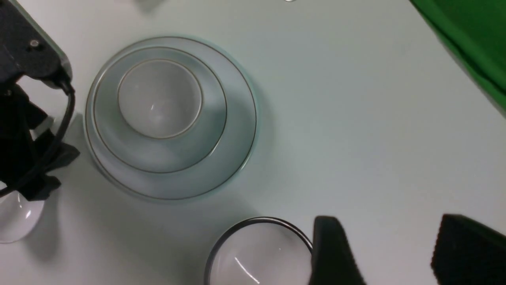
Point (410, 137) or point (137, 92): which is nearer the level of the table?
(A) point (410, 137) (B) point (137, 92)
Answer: (A)
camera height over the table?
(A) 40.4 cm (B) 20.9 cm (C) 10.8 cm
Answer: (A)
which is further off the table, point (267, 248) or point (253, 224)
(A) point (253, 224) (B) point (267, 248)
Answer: (A)
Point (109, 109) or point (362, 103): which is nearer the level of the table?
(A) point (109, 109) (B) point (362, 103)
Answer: (B)
